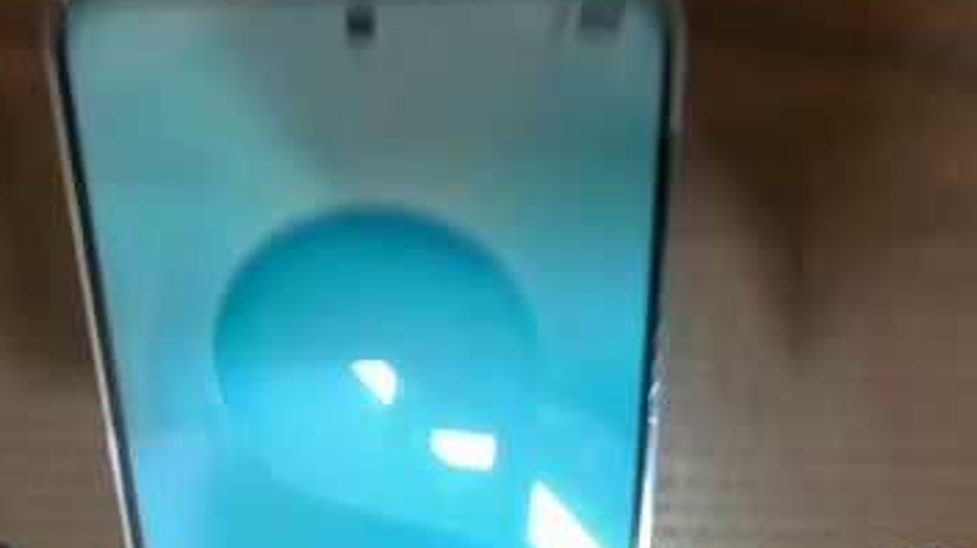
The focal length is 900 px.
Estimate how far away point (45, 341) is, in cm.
11.8
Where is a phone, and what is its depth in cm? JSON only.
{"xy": [366, 131], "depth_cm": 10.1}
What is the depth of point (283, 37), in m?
0.10
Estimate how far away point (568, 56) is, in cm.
9.8
